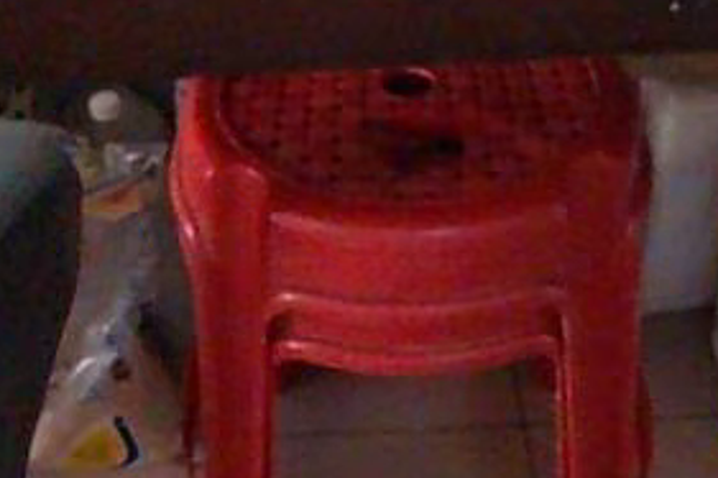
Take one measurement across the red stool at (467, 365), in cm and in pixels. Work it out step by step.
Real span: about 28.1 cm
Edge pixels: (197, 369), (636, 364)
Apparent span = sqrt((636 - 197)^2 + (369 - 364)^2) = 439 px
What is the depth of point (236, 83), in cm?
68.3
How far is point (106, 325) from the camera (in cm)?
90.4
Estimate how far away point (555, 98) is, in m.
0.653
